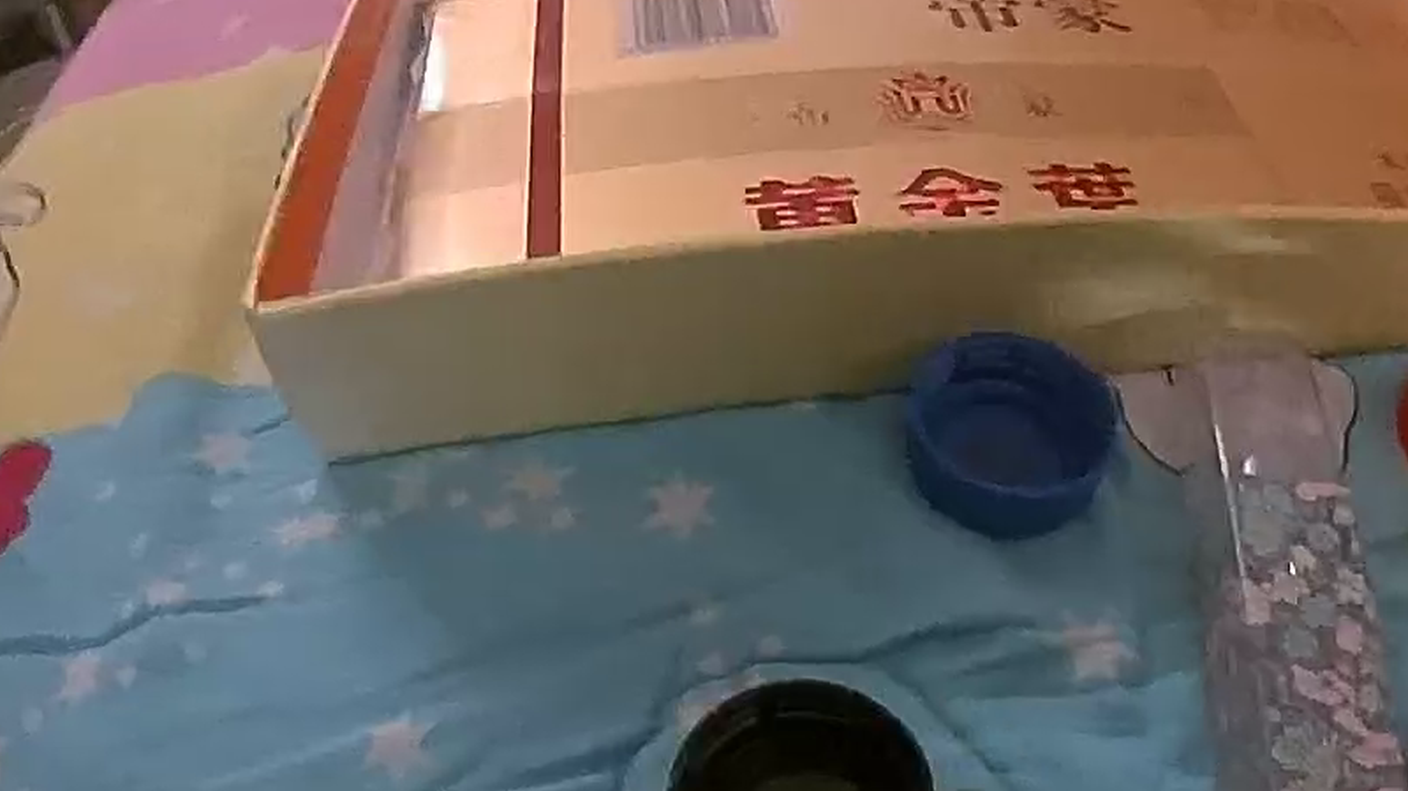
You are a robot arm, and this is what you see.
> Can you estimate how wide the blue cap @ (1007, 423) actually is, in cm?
Approximately 3.0 cm.
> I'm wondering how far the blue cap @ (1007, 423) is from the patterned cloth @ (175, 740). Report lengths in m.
Around 0.127 m, point to point.
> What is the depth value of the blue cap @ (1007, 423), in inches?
6.1 in from the camera.
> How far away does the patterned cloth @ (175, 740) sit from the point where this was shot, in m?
Around 0.130 m.
